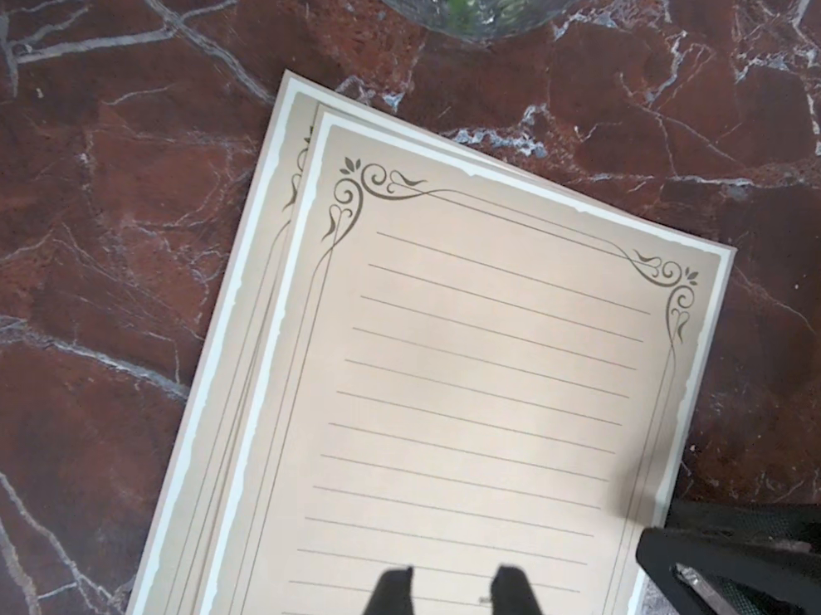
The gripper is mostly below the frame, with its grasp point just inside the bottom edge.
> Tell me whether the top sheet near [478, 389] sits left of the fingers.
No.
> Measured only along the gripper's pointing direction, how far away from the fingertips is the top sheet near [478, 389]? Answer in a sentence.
The fingertips would come level with the top sheet near [478, 389] after a forward move of 4.9 in.
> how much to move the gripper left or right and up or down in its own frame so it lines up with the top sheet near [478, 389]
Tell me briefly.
Move 0.4 in to the right and 2.1 in down.
